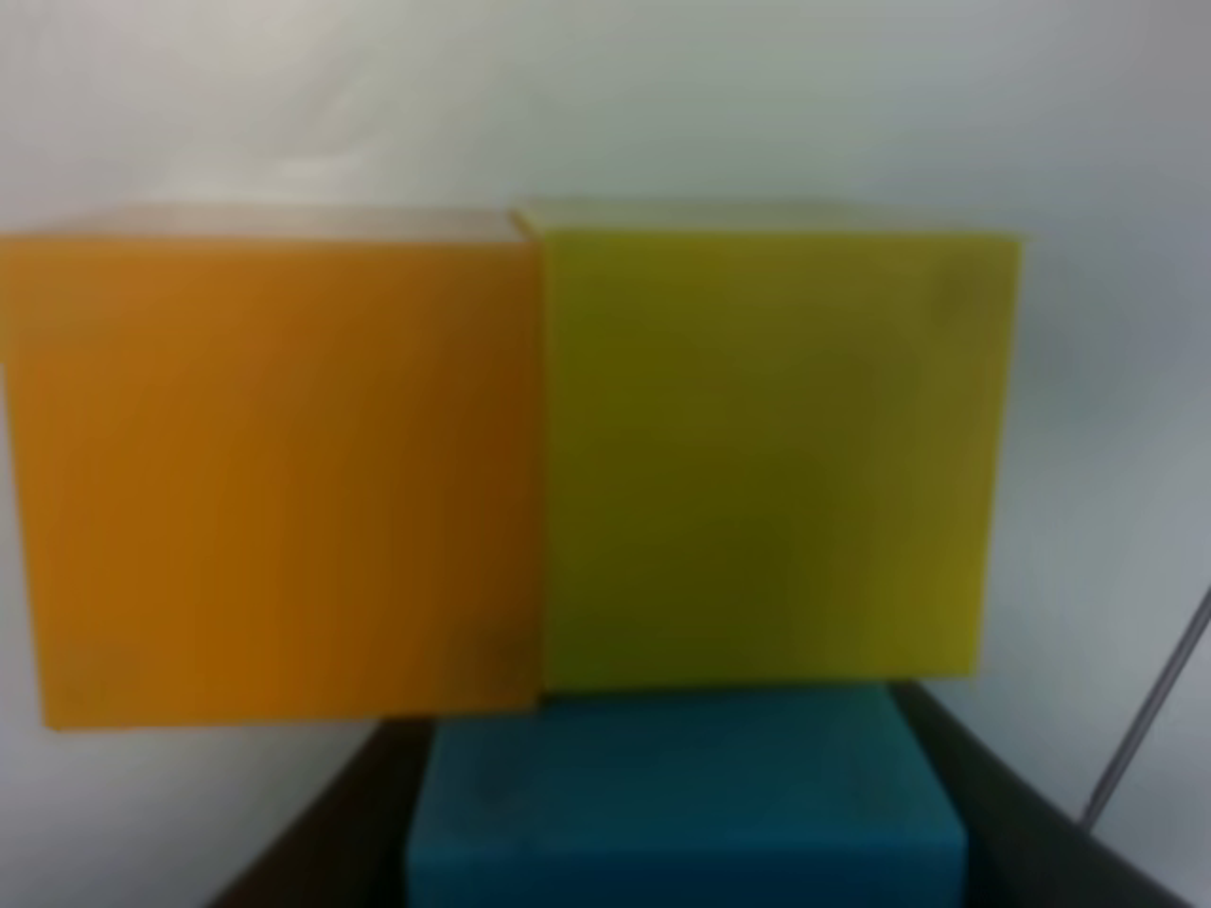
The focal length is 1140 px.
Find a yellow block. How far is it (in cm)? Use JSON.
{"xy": [776, 377], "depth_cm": 9.5}
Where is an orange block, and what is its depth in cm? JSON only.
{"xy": [275, 407], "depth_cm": 9.0}
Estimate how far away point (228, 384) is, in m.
0.089
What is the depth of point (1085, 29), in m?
0.127
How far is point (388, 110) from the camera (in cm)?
11.7
